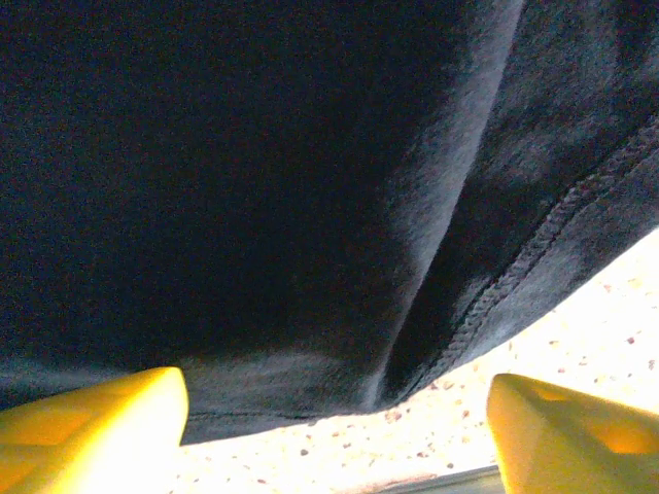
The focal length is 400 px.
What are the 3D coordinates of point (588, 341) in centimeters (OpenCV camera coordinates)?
(7.4, 2.7, 11.4)

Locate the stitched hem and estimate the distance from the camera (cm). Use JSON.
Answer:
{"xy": [535, 247], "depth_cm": 9.8}

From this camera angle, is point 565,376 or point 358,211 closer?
point 358,211

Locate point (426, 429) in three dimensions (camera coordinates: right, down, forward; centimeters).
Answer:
(3.1, 5.8, 12.6)

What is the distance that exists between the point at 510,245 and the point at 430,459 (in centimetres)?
7.6

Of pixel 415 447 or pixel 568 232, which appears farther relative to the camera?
pixel 415 447

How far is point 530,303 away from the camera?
0.107 meters

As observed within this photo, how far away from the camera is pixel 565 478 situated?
0.063m

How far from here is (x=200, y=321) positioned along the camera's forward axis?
0.353ft

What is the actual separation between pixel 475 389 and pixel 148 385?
0.301 feet

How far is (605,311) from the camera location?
11.1cm

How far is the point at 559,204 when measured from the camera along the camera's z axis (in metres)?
0.097

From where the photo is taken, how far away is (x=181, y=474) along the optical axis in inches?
5.49

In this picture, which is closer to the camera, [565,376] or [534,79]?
[534,79]

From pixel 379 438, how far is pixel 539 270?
0.072 meters

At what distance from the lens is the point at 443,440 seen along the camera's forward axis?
12.7 cm

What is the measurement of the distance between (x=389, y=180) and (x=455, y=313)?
0.148 feet

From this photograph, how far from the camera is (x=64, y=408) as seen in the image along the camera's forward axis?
0.237 feet
